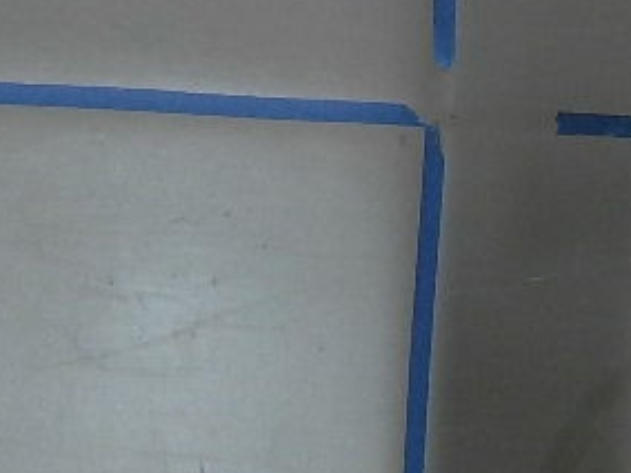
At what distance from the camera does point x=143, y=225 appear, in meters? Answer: About 0.498 meters from the camera.
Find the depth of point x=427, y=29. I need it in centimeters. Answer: About 47.7 centimeters from the camera.
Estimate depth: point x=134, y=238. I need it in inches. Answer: That's 19.7 inches.
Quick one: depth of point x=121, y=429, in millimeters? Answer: It's about 512 millimeters away.
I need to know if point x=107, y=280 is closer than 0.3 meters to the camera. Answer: no
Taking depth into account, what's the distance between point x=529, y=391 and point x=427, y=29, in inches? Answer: Roughly 7.1 inches in a straight line.
